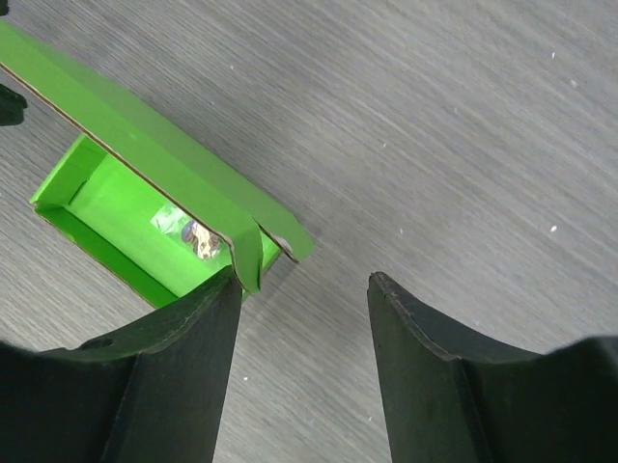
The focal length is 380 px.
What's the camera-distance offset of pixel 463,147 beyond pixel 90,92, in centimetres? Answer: 10.4
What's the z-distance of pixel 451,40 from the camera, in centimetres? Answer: 23.2
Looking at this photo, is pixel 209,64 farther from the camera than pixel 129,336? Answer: Yes
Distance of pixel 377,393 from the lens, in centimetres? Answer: 22.0
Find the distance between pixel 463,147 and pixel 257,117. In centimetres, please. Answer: 12.6
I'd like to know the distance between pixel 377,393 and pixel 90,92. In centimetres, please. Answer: 20.4
